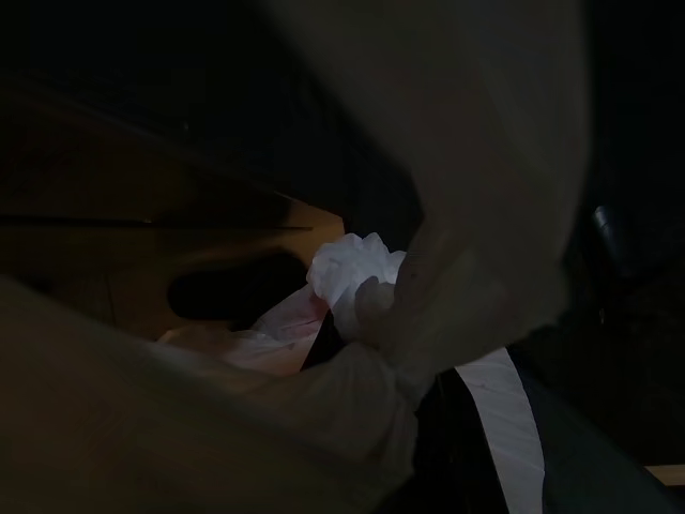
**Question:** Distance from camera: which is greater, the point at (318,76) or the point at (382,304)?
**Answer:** The point at (318,76).

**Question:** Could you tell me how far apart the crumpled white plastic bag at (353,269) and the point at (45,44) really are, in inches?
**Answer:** 3.1 inches.

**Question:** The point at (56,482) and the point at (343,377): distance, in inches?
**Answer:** 2.1 inches.

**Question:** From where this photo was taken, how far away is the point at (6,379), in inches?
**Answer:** 3.4 inches.

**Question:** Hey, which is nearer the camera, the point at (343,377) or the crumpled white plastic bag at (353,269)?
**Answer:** The point at (343,377).

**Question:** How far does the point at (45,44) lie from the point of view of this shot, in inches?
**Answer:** 3.4 inches.

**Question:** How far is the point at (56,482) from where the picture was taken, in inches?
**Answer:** 3.0 inches.

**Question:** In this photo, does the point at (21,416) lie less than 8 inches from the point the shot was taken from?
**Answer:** Yes.

